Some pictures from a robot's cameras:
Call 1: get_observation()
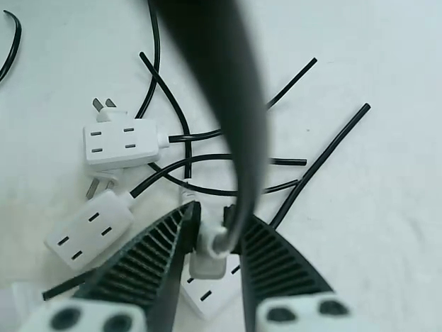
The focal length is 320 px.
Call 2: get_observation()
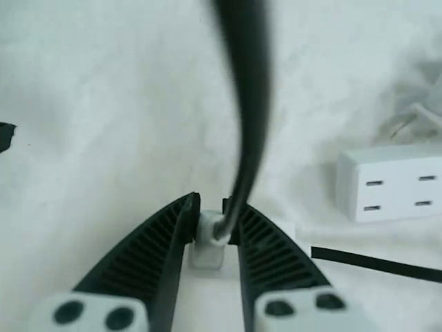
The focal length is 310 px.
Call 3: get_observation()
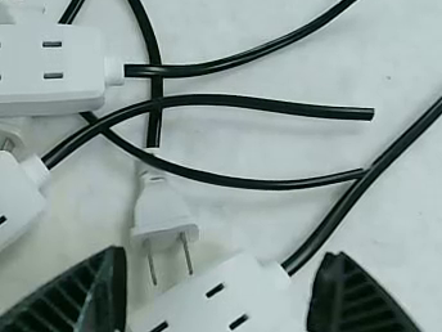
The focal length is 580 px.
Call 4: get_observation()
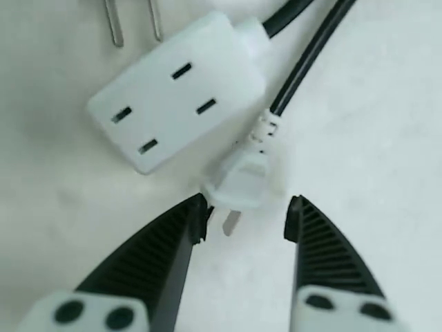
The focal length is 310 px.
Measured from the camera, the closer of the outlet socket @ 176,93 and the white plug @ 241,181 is the outlet socket.
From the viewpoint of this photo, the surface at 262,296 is 164mm away.
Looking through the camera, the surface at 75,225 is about 142mm away.
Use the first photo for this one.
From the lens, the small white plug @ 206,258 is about 126mm away.
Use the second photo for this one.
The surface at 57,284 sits 158mm from the camera.
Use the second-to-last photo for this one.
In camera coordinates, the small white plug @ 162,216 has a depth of 202mm.
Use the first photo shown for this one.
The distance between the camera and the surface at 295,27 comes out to 290mm.
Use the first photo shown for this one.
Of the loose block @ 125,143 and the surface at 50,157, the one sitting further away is the surface at 50,157.
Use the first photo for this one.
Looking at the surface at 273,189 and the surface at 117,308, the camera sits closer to the surface at 117,308.
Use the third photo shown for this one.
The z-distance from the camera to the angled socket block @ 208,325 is 178mm.
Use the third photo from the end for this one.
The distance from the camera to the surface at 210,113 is 179mm.
